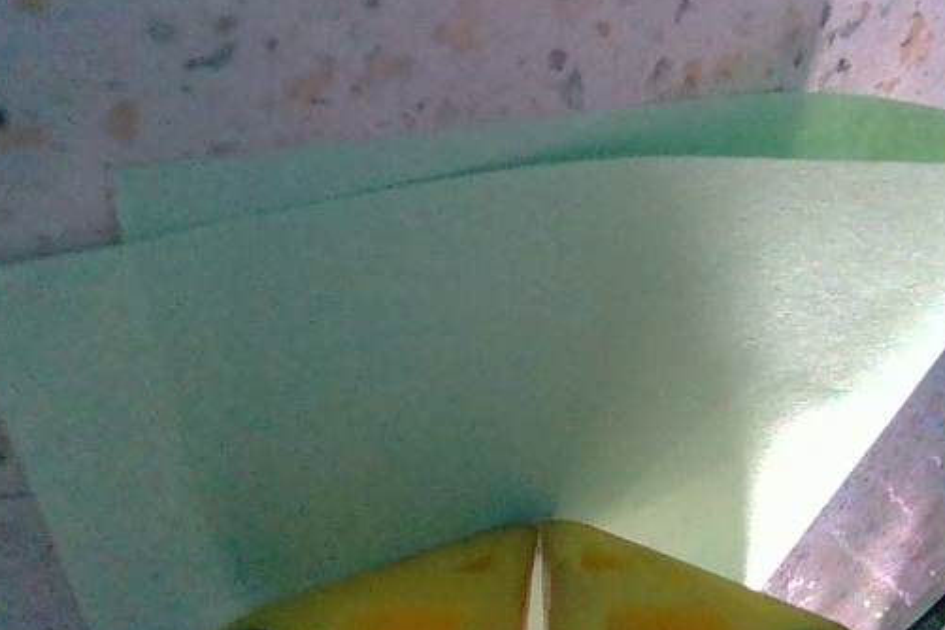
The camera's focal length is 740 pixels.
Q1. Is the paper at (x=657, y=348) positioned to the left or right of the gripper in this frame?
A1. right

